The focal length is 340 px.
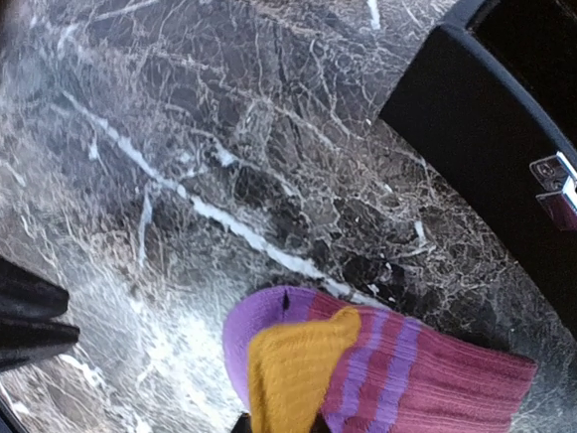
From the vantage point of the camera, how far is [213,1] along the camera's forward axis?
0.11 meters

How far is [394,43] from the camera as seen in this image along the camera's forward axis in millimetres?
113

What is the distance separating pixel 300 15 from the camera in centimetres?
11.1

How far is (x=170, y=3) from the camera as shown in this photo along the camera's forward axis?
10.9cm

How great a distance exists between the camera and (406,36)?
112 mm

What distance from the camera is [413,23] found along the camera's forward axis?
0.362ft

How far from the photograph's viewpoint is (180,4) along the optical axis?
109mm

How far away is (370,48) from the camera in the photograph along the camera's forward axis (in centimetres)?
11.3

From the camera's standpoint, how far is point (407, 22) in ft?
0.36
